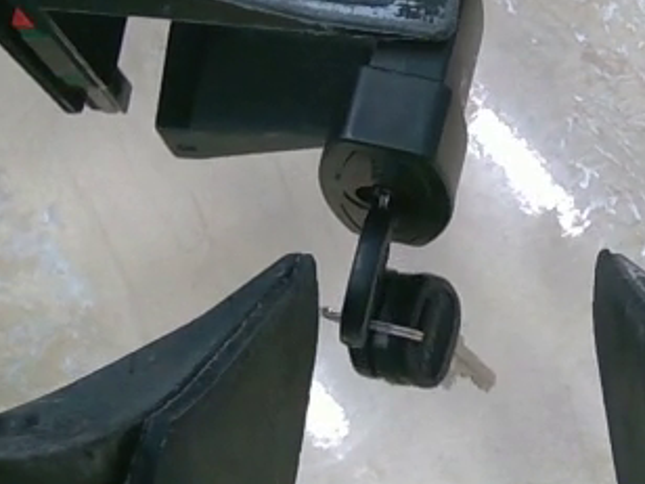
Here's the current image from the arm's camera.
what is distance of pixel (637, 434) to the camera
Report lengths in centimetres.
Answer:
10.6 cm.
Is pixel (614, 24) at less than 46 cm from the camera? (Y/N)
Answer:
Y.
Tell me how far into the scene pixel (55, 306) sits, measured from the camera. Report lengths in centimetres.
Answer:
42.7 cm.
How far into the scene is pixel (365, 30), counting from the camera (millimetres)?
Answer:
158 mm.
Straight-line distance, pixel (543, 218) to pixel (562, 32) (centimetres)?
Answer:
9.0 cm.
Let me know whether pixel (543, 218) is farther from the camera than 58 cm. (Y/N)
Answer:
N.
